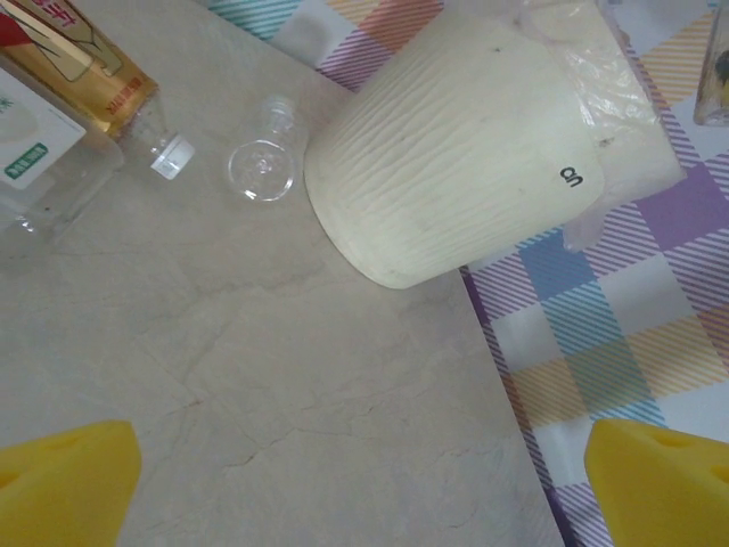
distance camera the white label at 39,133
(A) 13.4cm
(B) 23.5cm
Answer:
(B) 23.5cm
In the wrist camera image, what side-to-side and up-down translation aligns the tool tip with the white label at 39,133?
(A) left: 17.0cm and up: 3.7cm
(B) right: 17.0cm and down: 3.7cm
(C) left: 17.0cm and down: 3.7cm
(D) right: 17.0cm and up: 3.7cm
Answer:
(A) left: 17.0cm and up: 3.7cm
